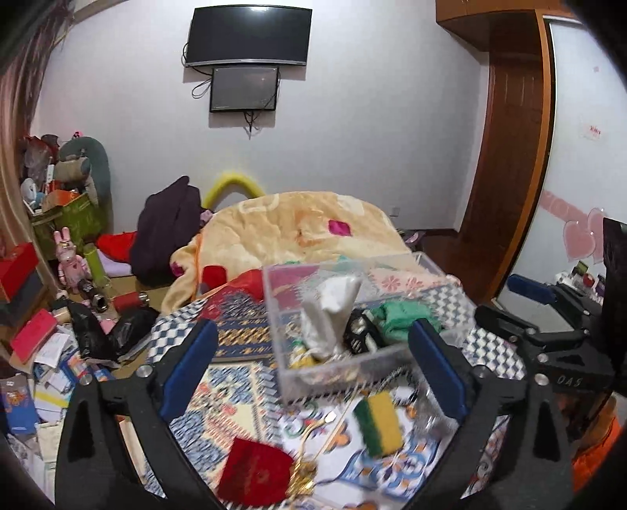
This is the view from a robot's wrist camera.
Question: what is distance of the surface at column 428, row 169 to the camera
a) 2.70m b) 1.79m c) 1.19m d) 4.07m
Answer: b

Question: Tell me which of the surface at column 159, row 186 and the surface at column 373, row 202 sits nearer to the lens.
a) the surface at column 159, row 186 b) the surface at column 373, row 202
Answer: a

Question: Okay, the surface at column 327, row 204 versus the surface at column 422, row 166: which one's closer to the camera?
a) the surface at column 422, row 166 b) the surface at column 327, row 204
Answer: b

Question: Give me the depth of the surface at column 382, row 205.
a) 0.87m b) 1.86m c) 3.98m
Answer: b

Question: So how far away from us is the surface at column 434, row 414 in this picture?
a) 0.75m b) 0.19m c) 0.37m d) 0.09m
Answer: b

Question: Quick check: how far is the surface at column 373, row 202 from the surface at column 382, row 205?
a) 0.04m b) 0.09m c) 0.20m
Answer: b

